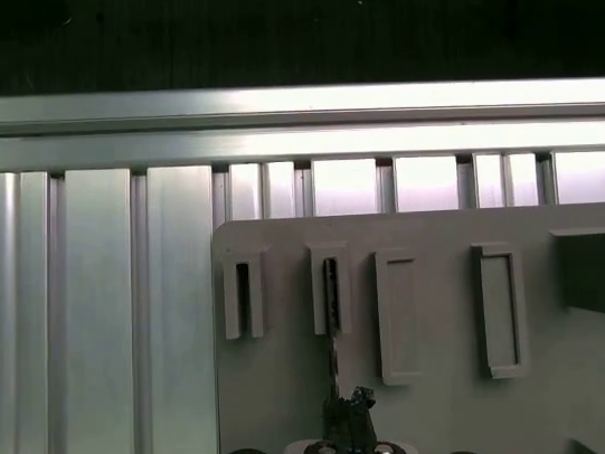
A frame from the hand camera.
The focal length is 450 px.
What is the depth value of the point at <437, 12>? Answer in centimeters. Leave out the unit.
101.2
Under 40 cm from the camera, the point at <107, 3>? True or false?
False.
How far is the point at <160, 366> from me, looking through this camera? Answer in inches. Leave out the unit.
8.1
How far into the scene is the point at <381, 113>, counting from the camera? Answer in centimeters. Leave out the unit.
21.3
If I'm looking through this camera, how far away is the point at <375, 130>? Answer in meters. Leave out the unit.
0.214
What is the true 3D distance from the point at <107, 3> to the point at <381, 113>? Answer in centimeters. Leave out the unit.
102.9
